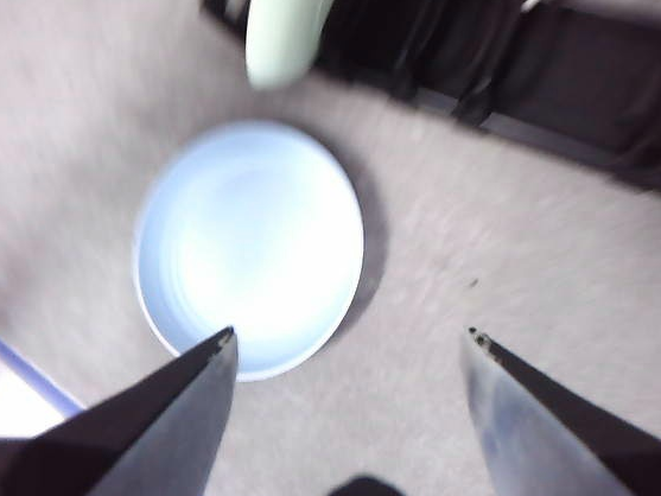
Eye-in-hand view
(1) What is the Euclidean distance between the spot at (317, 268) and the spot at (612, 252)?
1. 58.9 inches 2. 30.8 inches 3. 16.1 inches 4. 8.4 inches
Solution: 4.
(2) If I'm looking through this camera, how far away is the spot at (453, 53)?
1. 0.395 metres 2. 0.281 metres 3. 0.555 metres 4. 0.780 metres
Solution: 1.
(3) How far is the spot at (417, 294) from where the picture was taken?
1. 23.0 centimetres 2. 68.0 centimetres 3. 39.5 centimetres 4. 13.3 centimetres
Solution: 3.
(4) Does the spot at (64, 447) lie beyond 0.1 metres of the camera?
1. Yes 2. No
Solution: 2.
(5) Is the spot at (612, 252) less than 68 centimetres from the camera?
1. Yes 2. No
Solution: 1.
